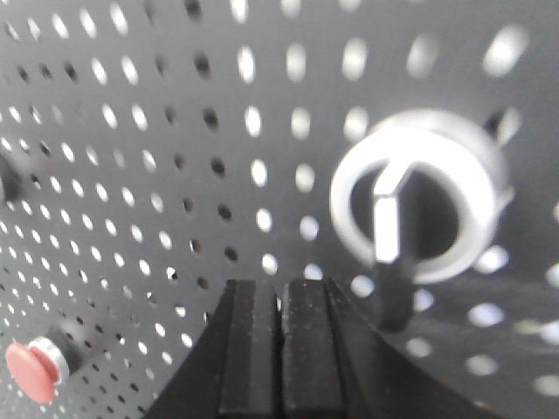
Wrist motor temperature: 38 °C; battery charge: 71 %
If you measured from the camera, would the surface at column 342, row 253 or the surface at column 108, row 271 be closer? The surface at column 342, row 253.
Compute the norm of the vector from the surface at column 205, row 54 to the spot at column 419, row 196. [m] 0.080 m.
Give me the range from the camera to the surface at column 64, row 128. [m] 0.190 m.
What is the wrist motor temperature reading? 38 °C
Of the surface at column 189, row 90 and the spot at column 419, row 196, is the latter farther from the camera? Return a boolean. False
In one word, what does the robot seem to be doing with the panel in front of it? Reaching
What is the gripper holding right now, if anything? Nothing that can be seen
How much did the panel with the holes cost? Can't tell from the photo
